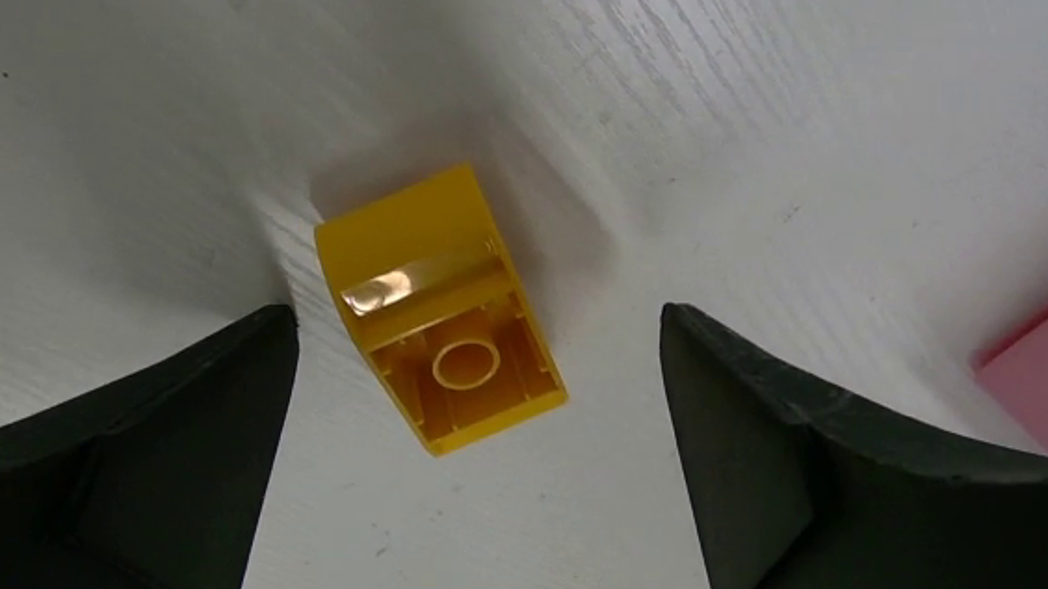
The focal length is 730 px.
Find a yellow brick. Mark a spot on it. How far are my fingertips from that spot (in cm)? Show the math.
Where the fingertips would meet: pixel (472, 320), depth ≈ 14.9 cm
Yellow brick: pixel (441, 314), depth ≈ 12.8 cm
Ahead = object depth - fingertip depth = 12.8 - 14.9 = -2.1 cm
Right of the fingertips ≈ -0.5 cm
Down from the fingertips ≈ -0.3 cm
Straight-line distance = sqrt(ahead^2 + right^2 + down^2) = sqrt((-2.1)^2 + (-0.5)^2 + (-0.3)^2) = 2.2 cm
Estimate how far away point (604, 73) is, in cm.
13.5
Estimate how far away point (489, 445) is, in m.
0.19
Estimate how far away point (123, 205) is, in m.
0.13
